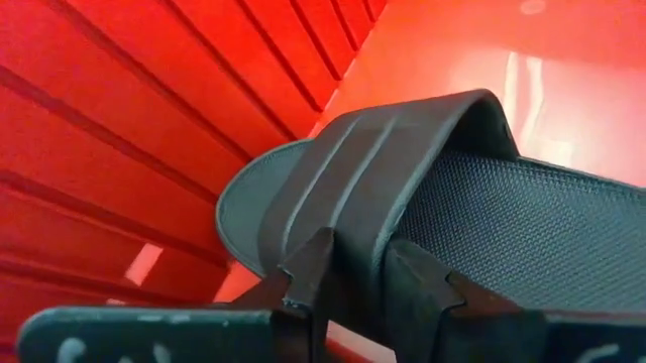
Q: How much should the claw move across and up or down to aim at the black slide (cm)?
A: 1.6 to the right / 2.6 up
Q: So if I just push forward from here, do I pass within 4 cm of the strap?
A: yes
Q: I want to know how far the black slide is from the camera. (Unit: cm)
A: 9.6
